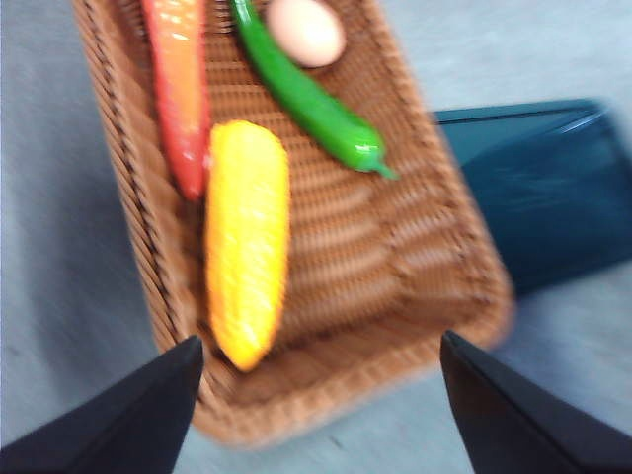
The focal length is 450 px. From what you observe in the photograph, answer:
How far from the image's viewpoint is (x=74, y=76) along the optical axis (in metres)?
0.301

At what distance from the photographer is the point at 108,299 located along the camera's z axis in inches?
10.29

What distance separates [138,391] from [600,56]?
59.4 cm

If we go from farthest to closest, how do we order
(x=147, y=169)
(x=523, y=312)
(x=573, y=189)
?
(x=573, y=189), (x=523, y=312), (x=147, y=169)

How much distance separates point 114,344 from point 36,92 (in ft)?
0.561

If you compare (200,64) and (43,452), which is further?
(200,64)

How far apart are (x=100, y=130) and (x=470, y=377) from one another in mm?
282

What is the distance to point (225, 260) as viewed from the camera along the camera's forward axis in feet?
0.769

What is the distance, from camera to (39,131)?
28.1 cm

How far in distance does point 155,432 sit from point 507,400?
0.235 ft

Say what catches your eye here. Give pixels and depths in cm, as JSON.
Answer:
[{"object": "woven wicker basket", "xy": [434, 267], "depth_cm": 29.4}]

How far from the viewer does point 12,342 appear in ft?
0.787

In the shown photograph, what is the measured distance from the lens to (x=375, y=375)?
8.95 inches

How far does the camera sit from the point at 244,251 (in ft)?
0.772

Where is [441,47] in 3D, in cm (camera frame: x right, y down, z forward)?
(11.2, -18.0, 42.7)

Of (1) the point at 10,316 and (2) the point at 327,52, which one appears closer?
(1) the point at 10,316

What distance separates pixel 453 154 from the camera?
1.246 ft

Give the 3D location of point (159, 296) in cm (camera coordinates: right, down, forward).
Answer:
(-7.6, 2.8, 21.0)
